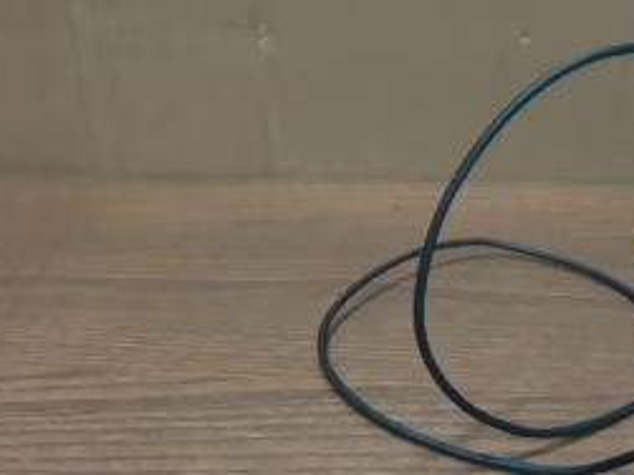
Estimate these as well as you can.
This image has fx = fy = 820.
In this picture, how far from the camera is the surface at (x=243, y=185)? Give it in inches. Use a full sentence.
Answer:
The surface at (x=243, y=185) lies at roughly 25.7 in from the camera.
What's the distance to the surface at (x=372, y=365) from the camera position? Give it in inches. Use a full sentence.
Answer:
Relative to the camera, the surface at (x=372, y=365) sits at a depth of 16.9 in.
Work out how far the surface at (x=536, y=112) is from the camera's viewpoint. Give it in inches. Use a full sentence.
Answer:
Seen from the camera, the surface at (x=536, y=112) lies at a depth of 23.4 in.
